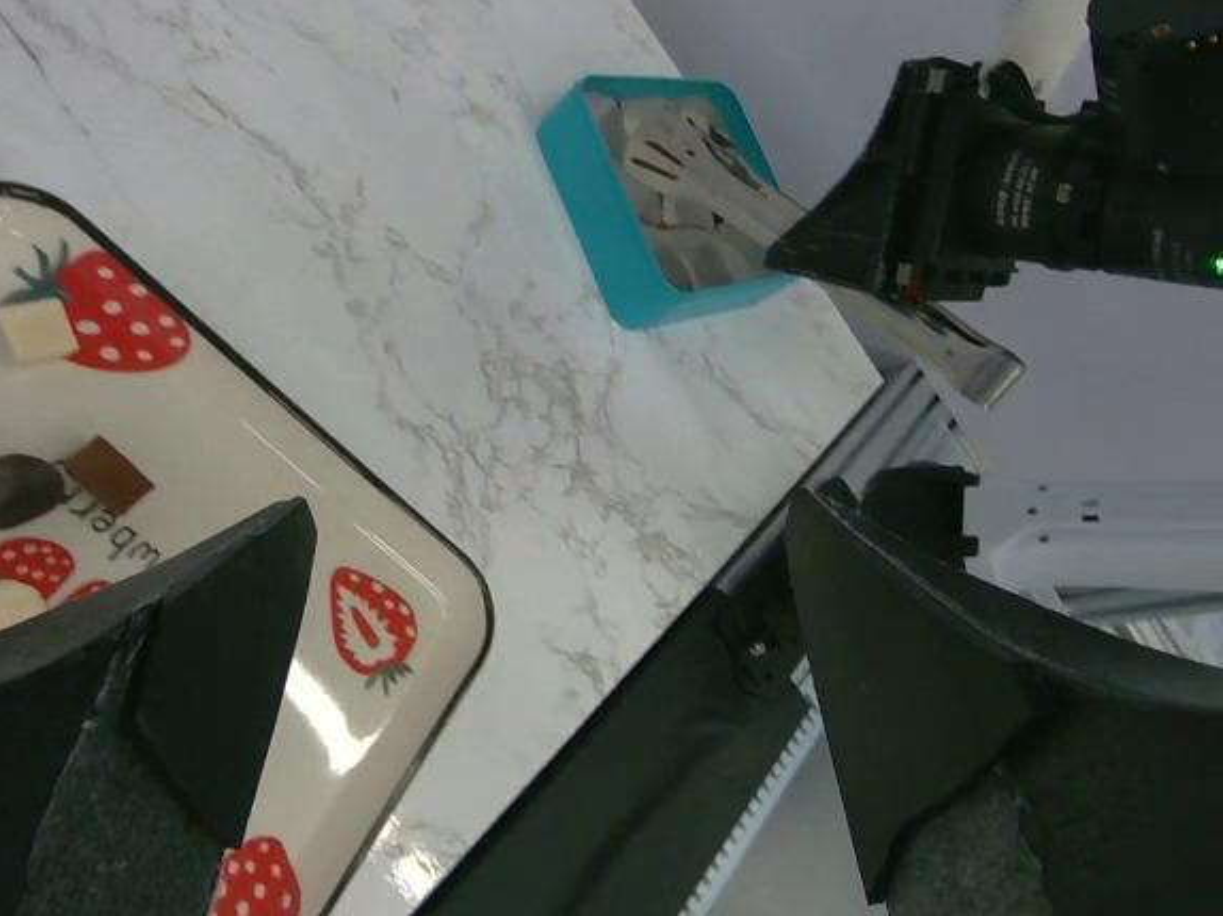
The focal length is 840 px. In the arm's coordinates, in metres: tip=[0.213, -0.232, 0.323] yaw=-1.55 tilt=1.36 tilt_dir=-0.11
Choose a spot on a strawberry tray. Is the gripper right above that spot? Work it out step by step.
Strawberry tray: at (397, 627)
Going straight down, the gripper lands at: (206, 690)
Offset right in the picture ≈ 0.092 m
Offset up in the picture ≈ 0.039 m
Picture right, in the arm's axes = (cos(yaw), sin(yaw)) = (cos(-1.55), sin(-1.55)) = (0.021, -1.000)
Picture up, in the arm's axes = (-sin(yaw), cos(yaw)) = (1.000, 0.021)
Move = offset right × picture right + offset up × picture up = 0.092 × (0.021, -1.000) + 0.039 × (1.000, 0.021) = (0.041, -0.091) m
New position = tip + move = (0.213, -0.232) + (0.041, -0.091) = (0.254, -0.323) m
Length of the move = √(0.041² + (-0.091)²) = 0.100 m
Lined up (within 0.02 m)? 0.100 ≥ 0.02, so no
